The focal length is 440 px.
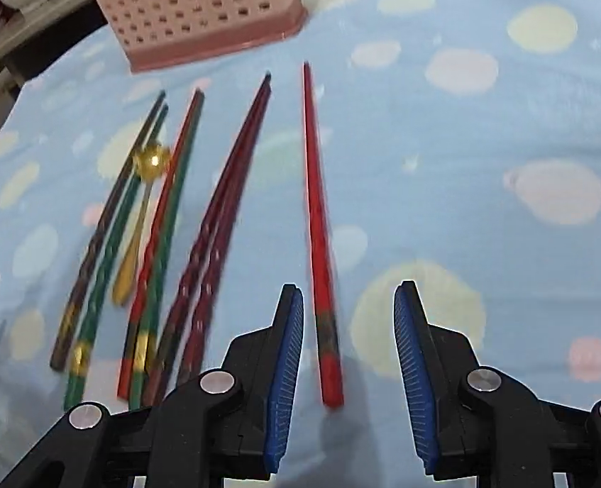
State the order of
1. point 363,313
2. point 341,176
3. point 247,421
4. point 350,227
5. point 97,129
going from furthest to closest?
point 97,129, point 341,176, point 350,227, point 363,313, point 247,421

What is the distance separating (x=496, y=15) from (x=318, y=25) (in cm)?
14.8

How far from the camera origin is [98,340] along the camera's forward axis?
0.213 metres

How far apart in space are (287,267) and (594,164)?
15.9 centimetres

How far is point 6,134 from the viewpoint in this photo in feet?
1.397

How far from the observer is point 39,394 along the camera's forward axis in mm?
204

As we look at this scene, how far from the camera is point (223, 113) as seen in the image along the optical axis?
0.299 meters

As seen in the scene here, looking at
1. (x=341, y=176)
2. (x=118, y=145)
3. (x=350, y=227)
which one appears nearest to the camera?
(x=350, y=227)

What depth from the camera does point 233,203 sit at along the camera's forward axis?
0.779 feet

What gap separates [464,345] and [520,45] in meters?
0.244

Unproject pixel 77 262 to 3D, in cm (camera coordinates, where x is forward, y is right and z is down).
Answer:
(25.5, -14.2, 1.5)

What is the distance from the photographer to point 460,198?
0.639 feet

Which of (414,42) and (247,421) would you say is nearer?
(247,421)

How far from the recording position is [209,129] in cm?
29.3

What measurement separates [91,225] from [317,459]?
20.9 cm

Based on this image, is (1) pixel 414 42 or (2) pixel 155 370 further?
(1) pixel 414 42

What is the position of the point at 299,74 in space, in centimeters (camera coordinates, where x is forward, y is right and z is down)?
(29.9, -0.2, -12.0)

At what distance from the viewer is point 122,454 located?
0.071 metres

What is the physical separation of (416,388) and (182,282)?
14.9 cm

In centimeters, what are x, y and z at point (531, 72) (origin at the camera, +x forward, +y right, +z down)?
(22.8, 14.0, -10.3)

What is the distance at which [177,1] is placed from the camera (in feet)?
1.062

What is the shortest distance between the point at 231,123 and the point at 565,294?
22.9cm

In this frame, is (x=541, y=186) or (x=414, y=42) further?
(x=414, y=42)
